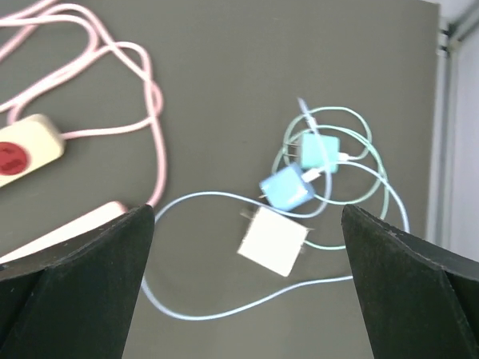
Q1. find the forward offset of the beige power strip @ (30, 142) from the fingertips along the gripper's axis
A: 22.1 cm
B: 15.1 cm
A1. B

Q2. Is the beige power strip @ (30, 142) further left than the gripper is?
A: Yes
B: No
A2. A

